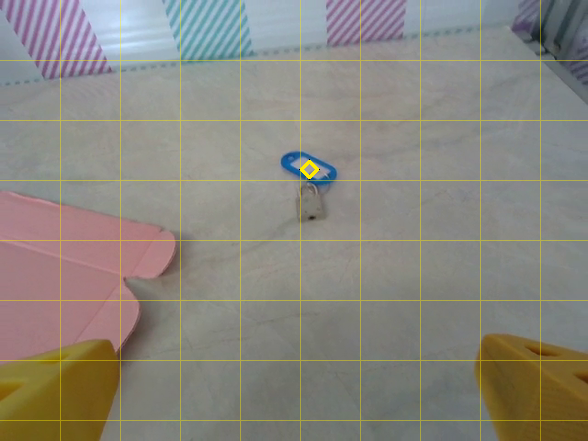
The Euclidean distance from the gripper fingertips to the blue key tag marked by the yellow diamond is 8 inches.
